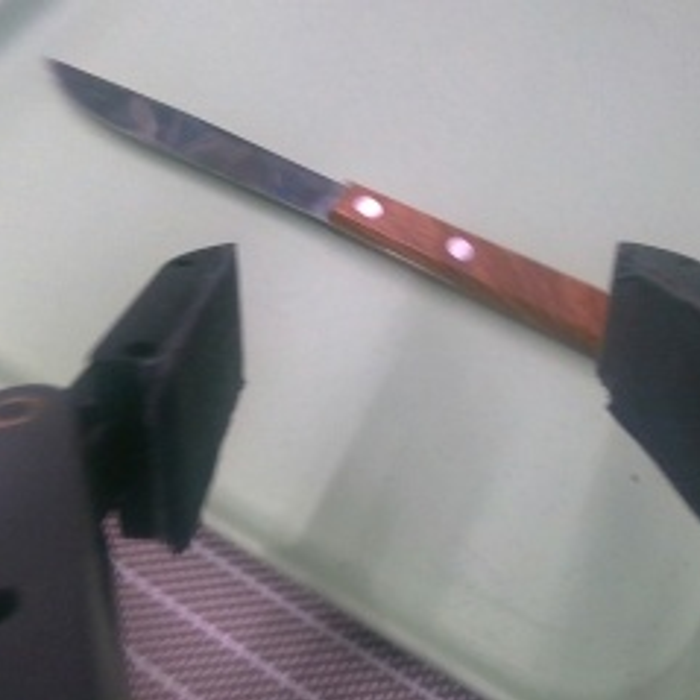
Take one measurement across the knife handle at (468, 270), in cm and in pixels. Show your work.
Physical span ≈ 1.4 cm
Opposite edges: (460, 289), (483, 242)
Apparent span = √((483 − 460)² + (289 − 242)²) = 52 px
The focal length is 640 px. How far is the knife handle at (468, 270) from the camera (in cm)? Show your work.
Distance = focal length × physical span / apparent span = 640 × 1.4 / 52 = 17.2 cm
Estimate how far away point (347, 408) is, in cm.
15.6
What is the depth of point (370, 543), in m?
0.14
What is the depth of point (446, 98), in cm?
19.8
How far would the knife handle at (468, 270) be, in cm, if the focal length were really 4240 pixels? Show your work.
Distance = focal length × physical span / apparent span = 4240 × 1.4 / 52 = 114.2 cm
